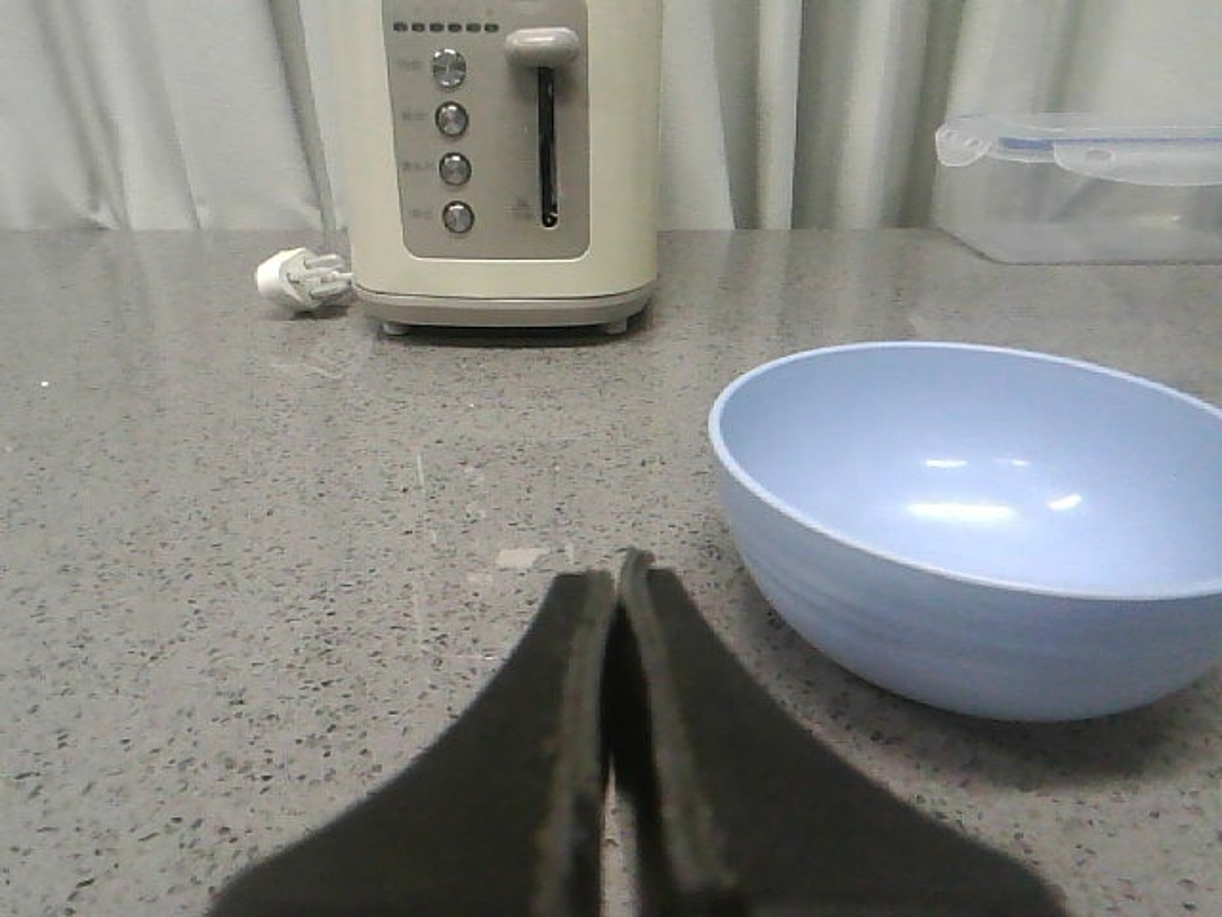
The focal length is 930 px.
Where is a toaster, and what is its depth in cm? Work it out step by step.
Location: (499, 123)
Edges: (346, 166), (657, 166)
Size in the image = 657 − 346 = 311 px
True size ≈ 13.8 cm
Depth = focal length × true size / size in the image = 930 × 13.8 / 311 = 41.3 cm
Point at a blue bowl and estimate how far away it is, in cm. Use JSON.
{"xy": [986, 524], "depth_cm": 27.9}
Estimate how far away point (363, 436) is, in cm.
35.7
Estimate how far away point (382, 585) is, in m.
0.267
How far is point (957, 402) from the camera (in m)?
0.287
